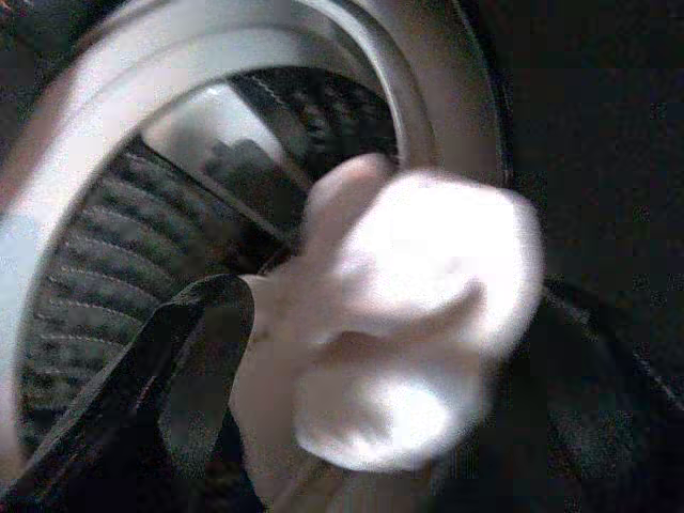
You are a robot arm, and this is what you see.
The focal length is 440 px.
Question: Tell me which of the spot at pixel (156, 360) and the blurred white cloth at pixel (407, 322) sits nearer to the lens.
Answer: the spot at pixel (156, 360)

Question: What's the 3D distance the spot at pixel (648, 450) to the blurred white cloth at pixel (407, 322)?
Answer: about 1.7 inches

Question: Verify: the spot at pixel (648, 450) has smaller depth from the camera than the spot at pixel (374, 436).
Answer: yes

